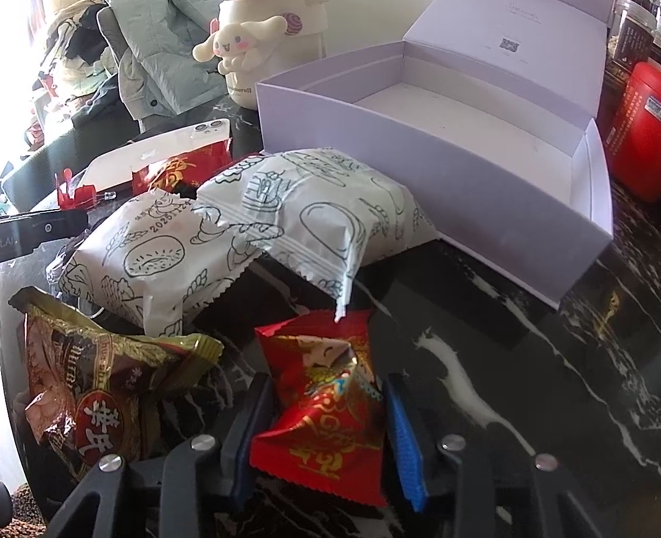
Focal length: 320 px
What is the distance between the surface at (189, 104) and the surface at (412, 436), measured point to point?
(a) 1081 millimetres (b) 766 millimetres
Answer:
(b)
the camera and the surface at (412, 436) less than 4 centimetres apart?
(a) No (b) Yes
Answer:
(a)
